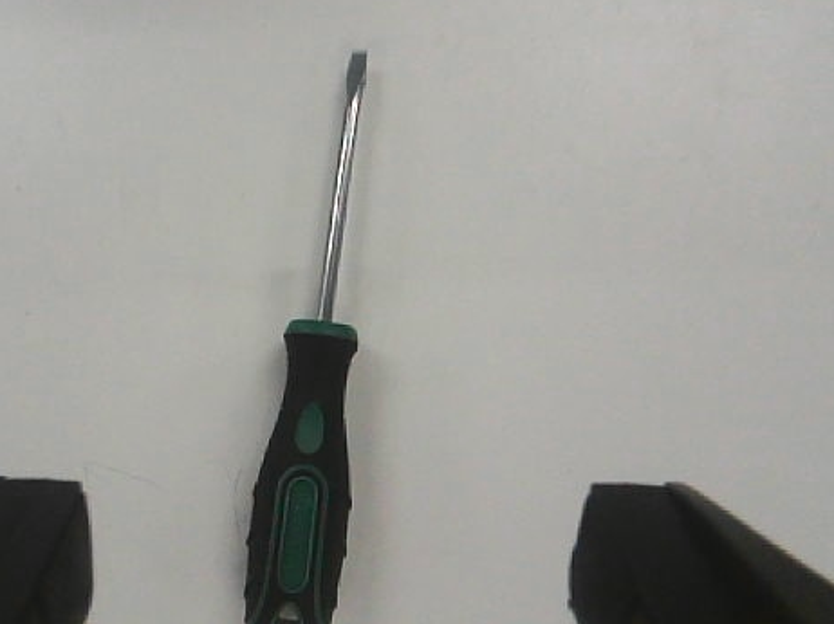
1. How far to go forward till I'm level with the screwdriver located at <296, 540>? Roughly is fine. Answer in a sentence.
Looking down the gripper's axis, the fingertips are behind the screwdriver located at <296, 540> by 13cm.
